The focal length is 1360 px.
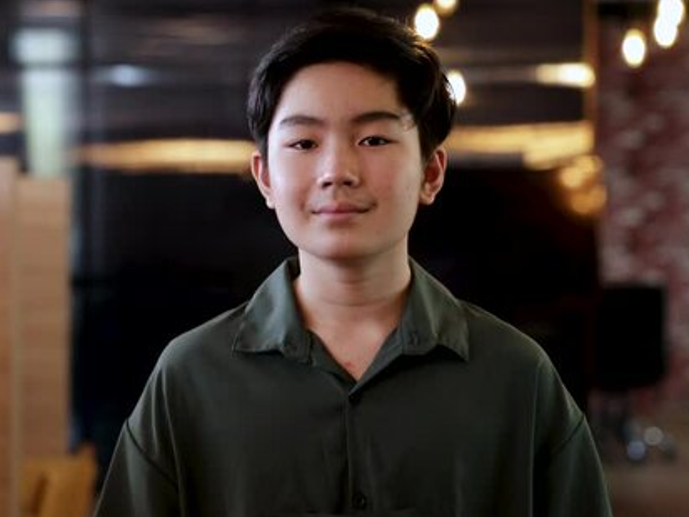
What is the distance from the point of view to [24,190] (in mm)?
5170

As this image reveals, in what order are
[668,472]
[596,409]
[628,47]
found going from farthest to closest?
[596,409] > [668,472] > [628,47]

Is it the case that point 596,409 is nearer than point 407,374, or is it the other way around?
point 407,374

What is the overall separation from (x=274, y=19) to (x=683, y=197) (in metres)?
5.13

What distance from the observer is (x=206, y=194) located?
730cm

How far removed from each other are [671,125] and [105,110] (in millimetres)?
5543

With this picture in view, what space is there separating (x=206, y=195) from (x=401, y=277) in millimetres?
6174

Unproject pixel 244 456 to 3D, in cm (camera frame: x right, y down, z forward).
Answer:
(-8, 16, 112)

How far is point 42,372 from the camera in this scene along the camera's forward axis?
513 centimetres

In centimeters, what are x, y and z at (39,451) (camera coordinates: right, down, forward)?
(-113, 71, 504)

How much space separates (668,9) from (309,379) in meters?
4.91

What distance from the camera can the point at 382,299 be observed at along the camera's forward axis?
1178mm

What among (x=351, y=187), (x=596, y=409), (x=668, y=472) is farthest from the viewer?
(x=596, y=409)

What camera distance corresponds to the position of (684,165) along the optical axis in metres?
11.2

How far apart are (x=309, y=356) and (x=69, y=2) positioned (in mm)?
6549

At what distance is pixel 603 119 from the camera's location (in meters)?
11.2

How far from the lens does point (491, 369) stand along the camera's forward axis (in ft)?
3.80

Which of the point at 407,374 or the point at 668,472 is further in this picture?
the point at 668,472

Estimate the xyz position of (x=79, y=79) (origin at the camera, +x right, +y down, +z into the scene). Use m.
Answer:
(-1.44, -0.97, 7.37)

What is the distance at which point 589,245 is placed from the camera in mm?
6895

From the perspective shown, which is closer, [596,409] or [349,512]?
[349,512]

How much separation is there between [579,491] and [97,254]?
636 centimetres

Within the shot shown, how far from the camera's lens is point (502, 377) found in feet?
3.79
